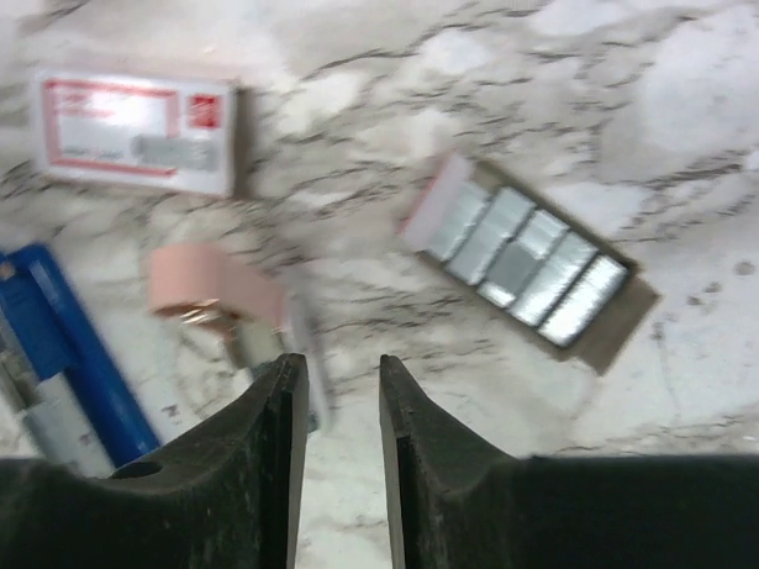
In real life, the red-and-white box at (x=135, y=132) is about 6.9 centimeters long.
A gripper closing on the red-and-white box at (x=135, y=132) needs an opening of about 3.4 centimeters.
Checking the pink block at (x=210, y=283) against the staples at (x=526, y=257), the one with less depth is the pink block.
